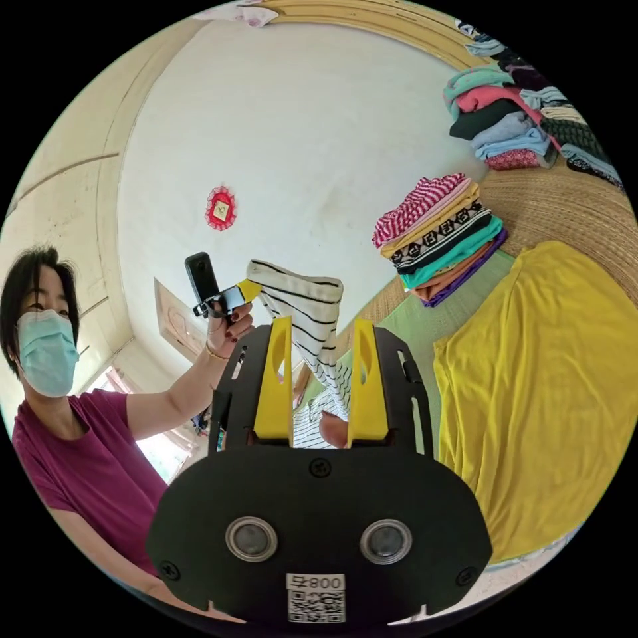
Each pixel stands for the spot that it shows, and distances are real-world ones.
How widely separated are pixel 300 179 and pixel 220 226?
0.669m

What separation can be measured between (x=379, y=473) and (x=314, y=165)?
1164 millimetres

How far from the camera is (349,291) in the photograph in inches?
45.27

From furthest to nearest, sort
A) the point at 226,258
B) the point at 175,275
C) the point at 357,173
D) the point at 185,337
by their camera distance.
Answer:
the point at 185,337, the point at 175,275, the point at 226,258, the point at 357,173

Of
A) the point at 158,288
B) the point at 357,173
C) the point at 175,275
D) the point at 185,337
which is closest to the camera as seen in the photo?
the point at 357,173

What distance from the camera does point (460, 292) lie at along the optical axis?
0.448m

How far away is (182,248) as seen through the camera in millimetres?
1286

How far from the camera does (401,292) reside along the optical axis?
81.4 cm

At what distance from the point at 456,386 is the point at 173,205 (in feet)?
6.561

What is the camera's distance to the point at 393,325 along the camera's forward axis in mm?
723

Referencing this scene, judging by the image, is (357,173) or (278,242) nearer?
(357,173)

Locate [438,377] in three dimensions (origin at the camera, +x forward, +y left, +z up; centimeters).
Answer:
(30.0, -21.9, -9.8)

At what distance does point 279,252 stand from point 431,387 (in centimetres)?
110.5

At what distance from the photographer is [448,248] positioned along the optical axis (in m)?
0.419

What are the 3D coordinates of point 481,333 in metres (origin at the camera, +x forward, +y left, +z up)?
(0.249, -0.276, -0.015)

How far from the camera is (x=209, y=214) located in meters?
1.065

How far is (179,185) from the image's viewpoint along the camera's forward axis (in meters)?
0.949

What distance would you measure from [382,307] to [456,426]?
0.776 meters

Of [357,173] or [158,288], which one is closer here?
[357,173]

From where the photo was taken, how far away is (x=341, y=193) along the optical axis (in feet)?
2.753

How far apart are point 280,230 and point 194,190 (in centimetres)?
81.8

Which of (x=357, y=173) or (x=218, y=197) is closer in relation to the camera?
(x=357, y=173)

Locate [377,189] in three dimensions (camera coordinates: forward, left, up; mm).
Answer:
(781, -286, 700)
